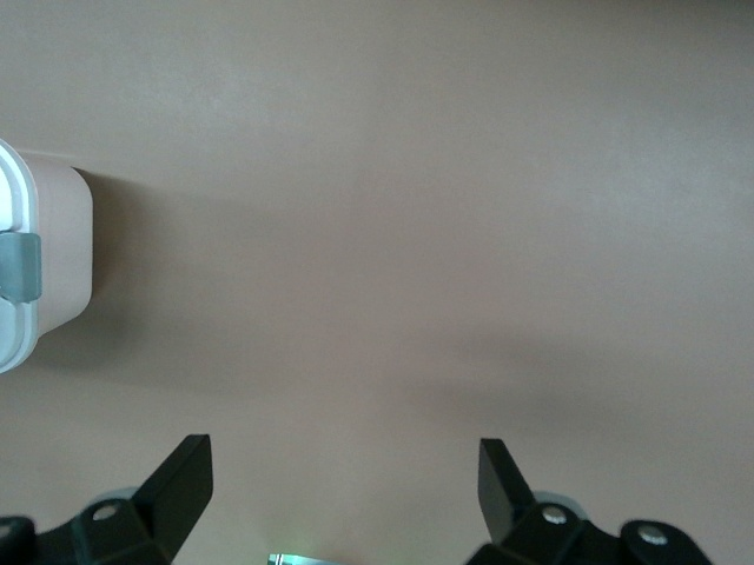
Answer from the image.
[INFO] sideways alignment to the white lid at (19,330) (centimetres): 32.9 left
[INFO] gripper advance to level with the white lid at (19,330) (centimetres): 26.8
